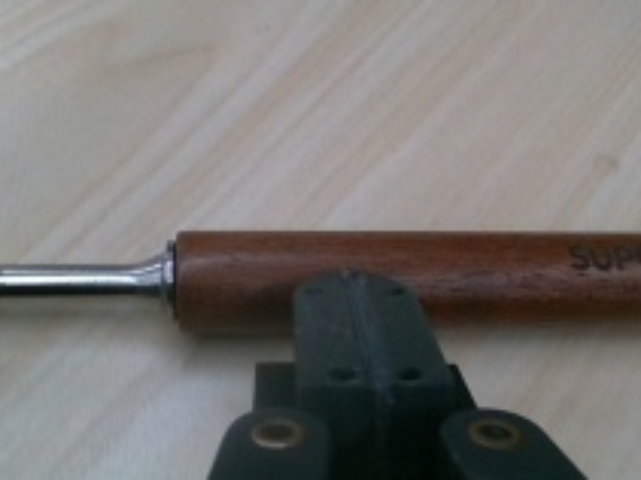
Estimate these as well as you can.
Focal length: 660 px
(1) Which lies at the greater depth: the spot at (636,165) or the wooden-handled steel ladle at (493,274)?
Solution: The spot at (636,165)
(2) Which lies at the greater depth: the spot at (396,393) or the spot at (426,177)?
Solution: The spot at (426,177)
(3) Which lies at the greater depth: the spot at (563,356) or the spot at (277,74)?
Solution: The spot at (277,74)
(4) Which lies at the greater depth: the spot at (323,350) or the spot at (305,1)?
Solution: The spot at (305,1)
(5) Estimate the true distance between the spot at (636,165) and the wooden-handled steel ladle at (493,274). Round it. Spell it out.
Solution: Seven centimetres
